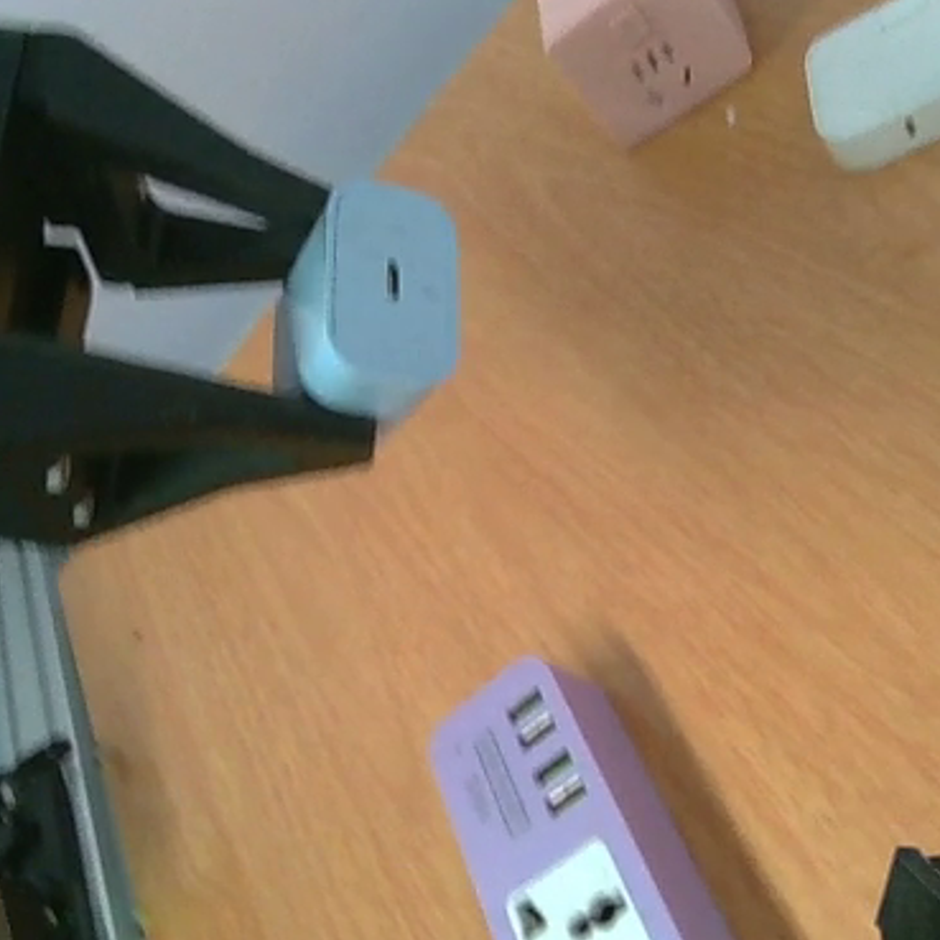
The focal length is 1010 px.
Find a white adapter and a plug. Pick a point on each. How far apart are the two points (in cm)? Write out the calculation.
White adapter: pixel (936, 59), depth ≈ 30.0 cm
Plug: pixel (640, 26), depth ≈ 35.9 cm
Gap in the image plane ≈ 8.7 cm
Depth gap = 35.9 - 30.0 = 5.9 cm
Total distance = sqrt(gap in the image plane^2 + depth gap^2) = sqrt(8.7^2 + 5.9^2) = 10.5 cm
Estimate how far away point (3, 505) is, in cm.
19.8
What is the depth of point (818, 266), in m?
0.320
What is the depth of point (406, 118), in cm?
58.8
